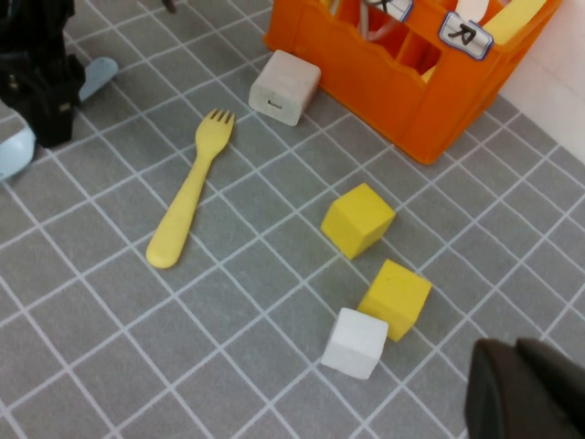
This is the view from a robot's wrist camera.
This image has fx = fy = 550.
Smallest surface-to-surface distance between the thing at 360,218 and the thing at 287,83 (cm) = 9.3 centimetres
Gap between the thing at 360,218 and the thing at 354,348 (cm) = 5.9 centimetres
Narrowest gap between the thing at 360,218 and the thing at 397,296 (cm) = 2.3 centimetres
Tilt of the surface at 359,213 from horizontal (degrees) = 2°
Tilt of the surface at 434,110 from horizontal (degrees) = 90°
